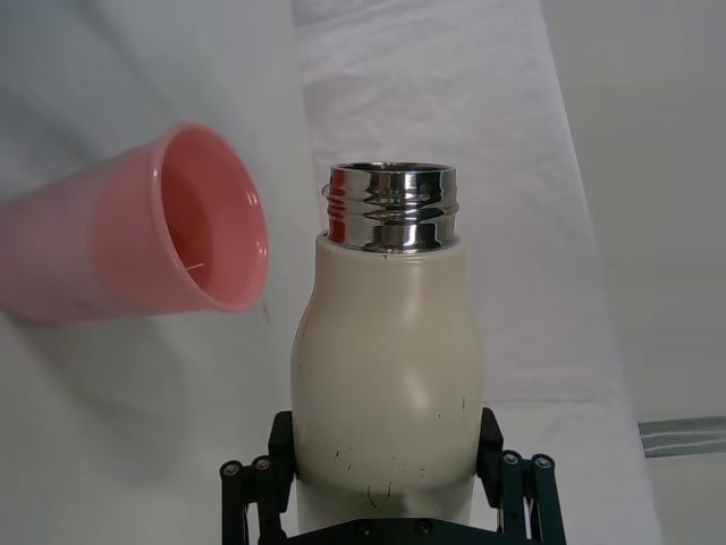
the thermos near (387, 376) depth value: 5.2 inches
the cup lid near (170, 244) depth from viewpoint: 5.1 inches
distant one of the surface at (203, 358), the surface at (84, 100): the surface at (203, 358)
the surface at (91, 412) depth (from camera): 7.5 inches
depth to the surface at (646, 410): 27.0 inches
